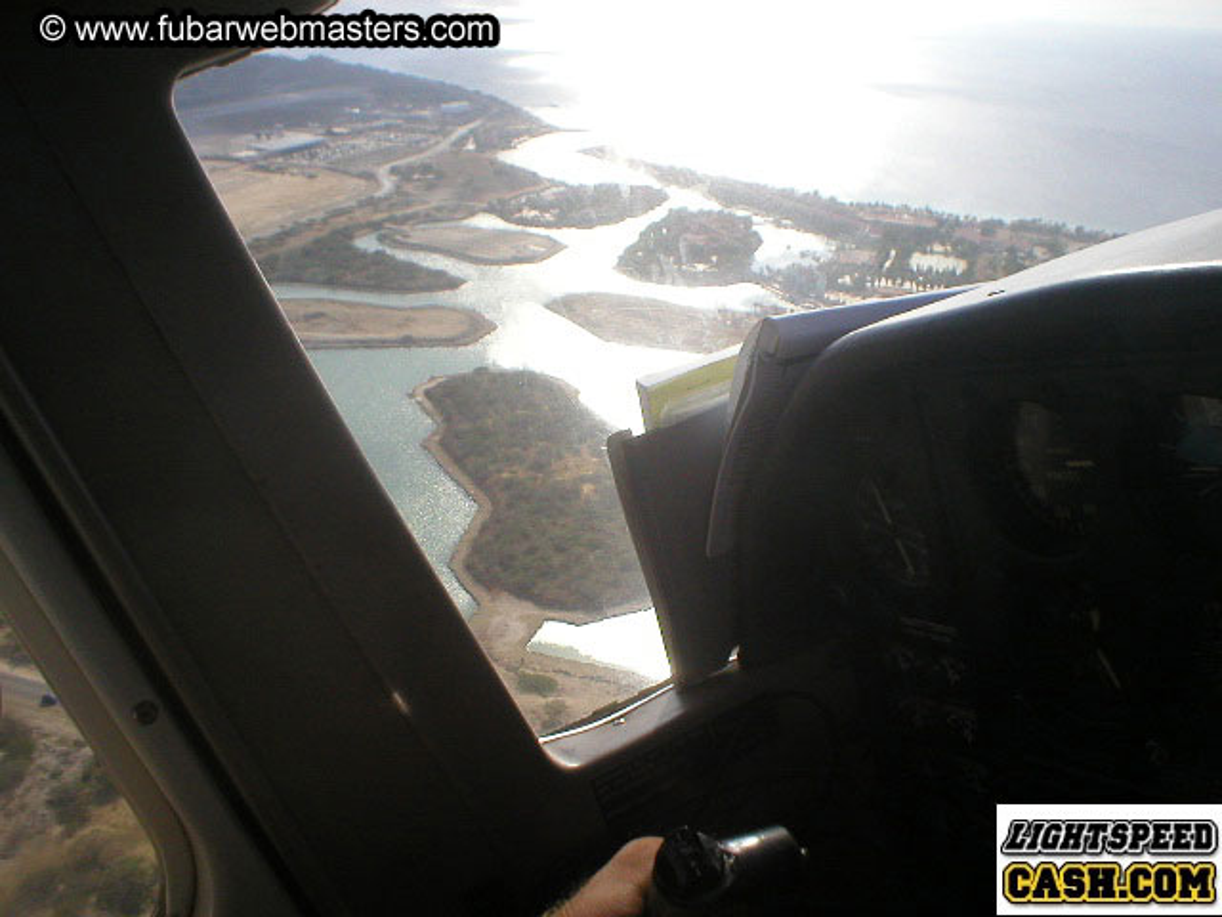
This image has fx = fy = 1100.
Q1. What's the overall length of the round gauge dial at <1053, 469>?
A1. Approximately 8.0 centimeters.

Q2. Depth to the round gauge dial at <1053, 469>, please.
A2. It's roughly 63.0 centimeters from the lens.

